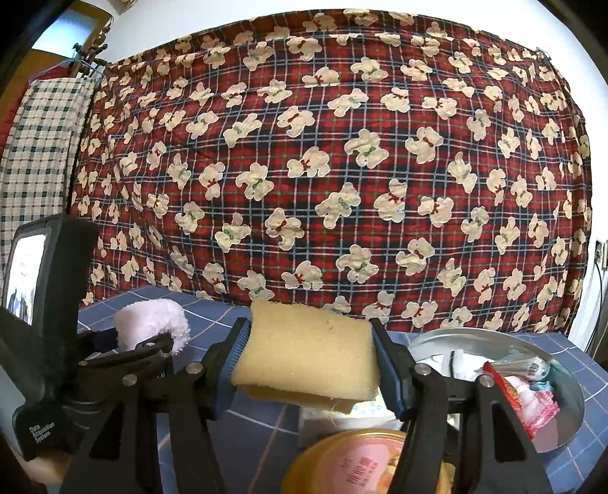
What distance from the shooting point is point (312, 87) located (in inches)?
14.95

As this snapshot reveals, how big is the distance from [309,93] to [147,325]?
47.0cm

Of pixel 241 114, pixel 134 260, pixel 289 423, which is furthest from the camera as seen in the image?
pixel 134 260

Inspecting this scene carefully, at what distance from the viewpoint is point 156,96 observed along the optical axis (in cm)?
42.4

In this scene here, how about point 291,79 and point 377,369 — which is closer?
point 377,369

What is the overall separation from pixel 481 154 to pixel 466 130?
0.060 m

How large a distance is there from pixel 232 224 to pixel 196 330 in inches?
8.35

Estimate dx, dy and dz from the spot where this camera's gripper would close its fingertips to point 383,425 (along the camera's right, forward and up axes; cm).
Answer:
(6.6, 2.9, -10.4)

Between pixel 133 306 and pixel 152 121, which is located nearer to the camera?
pixel 133 306

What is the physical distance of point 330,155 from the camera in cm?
38.1

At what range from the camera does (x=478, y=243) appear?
15.06 inches

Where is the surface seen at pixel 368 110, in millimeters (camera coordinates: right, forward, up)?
(115, 356, 280)

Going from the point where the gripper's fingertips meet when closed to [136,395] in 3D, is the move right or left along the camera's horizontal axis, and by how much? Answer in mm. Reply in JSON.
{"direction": "left", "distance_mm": 56}

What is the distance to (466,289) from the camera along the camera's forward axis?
0.406 metres

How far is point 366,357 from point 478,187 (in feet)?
1.473

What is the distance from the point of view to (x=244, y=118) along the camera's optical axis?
39.7cm

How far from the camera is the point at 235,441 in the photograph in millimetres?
163

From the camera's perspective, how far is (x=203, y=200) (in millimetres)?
433

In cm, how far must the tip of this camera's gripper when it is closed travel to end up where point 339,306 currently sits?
32.8

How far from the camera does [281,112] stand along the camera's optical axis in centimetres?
38.6

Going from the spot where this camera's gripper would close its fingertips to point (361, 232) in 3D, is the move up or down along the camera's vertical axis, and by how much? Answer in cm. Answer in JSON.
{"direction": "up", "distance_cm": 8.8}

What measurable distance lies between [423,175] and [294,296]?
0.337 meters

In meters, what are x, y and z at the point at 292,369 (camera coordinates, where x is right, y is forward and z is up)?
(-0.006, 0.087, -0.043)

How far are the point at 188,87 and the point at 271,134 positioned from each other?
0.316 m

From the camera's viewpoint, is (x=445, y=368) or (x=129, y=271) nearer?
(x=445, y=368)

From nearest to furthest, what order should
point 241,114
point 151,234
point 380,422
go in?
point 380,422 < point 241,114 < point 151,234

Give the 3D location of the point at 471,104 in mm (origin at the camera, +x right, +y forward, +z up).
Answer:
(335, 303, 320)
